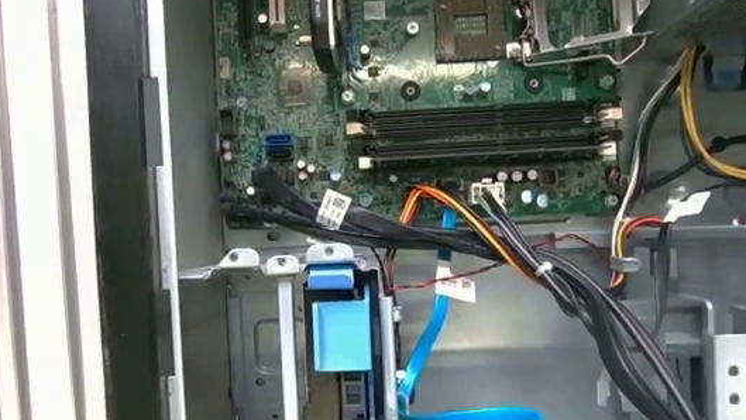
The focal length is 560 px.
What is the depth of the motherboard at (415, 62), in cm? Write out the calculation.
Real span ~ 24.2 cm
Edges: (217, 62), (615, 62)
Span in pixels = 615 - 217 = 398 px
Distance from the camera = focal length * real span / span in pixels = 560 * 24.2 / 398 = 34.1 cm
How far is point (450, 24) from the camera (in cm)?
34.1
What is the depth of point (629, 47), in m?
0.318
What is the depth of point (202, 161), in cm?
30.9
